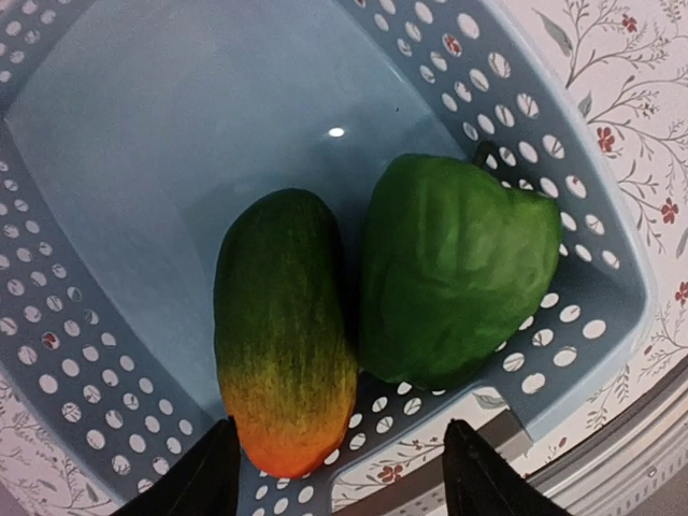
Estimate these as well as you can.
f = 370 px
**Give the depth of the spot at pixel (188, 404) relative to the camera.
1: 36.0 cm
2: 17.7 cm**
2

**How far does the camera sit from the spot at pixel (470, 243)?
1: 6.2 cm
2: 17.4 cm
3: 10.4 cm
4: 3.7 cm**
3

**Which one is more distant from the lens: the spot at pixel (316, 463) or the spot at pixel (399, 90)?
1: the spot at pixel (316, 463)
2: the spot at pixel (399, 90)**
2

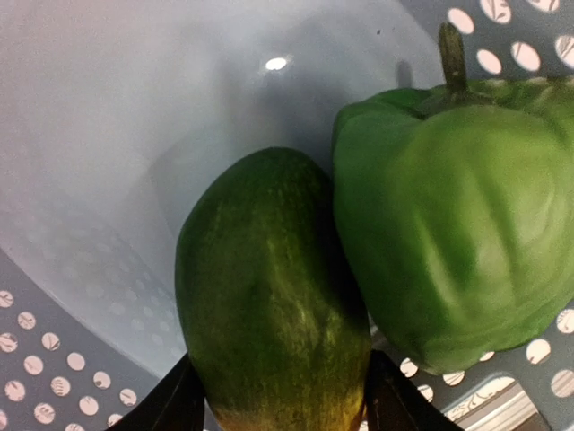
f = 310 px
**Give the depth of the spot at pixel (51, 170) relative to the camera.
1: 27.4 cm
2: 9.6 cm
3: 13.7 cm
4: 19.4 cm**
2

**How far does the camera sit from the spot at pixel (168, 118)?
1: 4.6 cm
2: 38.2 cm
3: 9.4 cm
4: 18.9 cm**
3

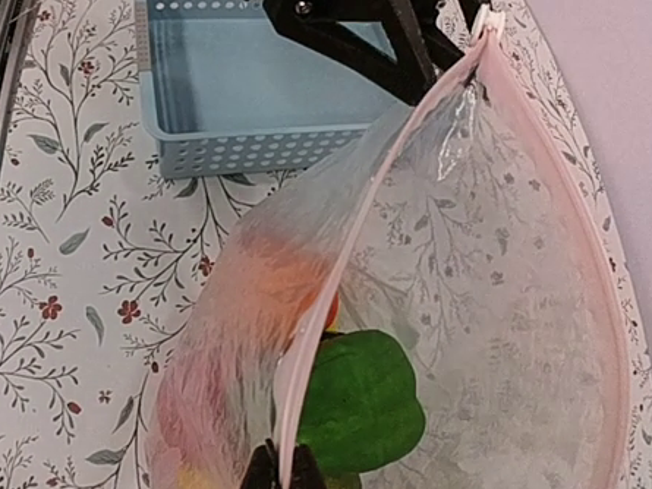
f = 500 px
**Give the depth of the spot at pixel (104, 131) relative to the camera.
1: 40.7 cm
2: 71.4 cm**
1

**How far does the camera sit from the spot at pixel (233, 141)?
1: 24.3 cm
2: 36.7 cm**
2

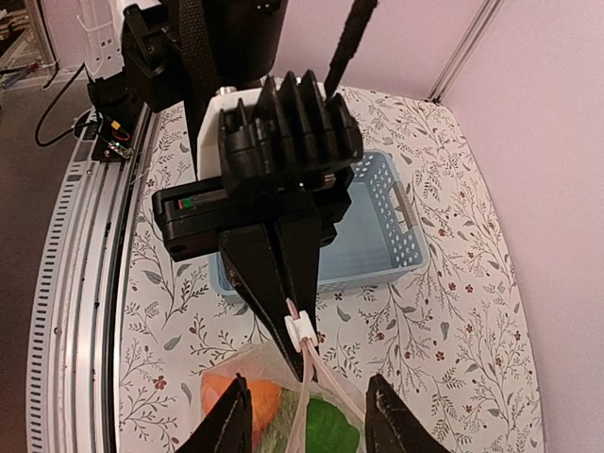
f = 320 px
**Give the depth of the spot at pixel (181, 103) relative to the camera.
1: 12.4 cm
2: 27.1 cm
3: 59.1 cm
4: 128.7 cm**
3

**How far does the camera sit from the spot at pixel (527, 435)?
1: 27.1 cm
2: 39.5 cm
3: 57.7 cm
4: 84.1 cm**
2

